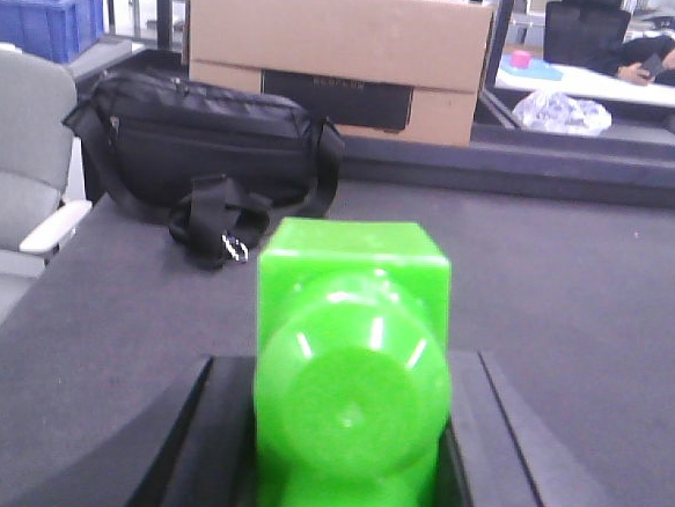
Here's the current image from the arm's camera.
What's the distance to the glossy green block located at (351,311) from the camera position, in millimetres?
Estimated at 80 mm.
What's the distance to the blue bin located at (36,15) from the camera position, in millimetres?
Estimated at 1291 mm.
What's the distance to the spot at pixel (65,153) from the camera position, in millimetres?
Estimated at 1104 mm.
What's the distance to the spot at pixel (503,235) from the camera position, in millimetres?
Estimated at 817 mm.
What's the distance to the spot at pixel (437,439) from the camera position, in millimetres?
Estimated at 83 mm.
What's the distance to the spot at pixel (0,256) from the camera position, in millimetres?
Estimated at 1182 mm.
